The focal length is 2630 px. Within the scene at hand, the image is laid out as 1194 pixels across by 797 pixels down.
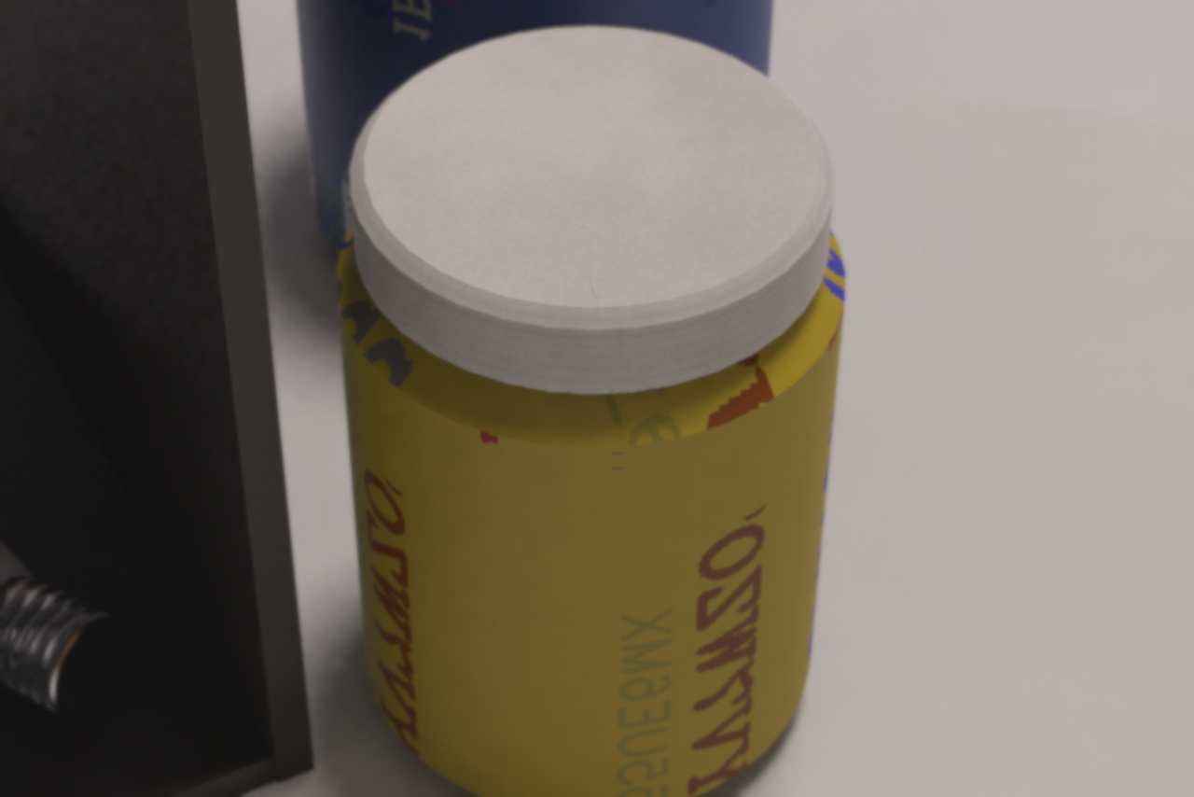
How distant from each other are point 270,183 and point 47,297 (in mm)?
75

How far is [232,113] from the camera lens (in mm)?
323

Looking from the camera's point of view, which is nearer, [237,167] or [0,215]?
[237,167]

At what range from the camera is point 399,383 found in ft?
1.16

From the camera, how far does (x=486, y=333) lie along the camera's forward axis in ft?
1.11

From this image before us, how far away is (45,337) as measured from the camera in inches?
18.46

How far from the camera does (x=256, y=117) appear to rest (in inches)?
21.05

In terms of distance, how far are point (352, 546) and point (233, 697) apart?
42 mm

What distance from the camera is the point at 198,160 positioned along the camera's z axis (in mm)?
329

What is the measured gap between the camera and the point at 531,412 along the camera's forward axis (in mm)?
345

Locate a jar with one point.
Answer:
[590,410]

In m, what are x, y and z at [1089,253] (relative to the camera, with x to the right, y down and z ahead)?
(0.095, -0.028, 0.505)

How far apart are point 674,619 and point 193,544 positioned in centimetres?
8.4

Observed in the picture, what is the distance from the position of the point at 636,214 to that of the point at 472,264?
0.02 meters

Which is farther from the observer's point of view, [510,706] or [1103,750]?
[1103,750]

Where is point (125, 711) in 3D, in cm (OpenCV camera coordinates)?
(-7.4, 4.9, 41.1)

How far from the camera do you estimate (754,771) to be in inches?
16.19

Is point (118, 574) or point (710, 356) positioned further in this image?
point (118, 574)
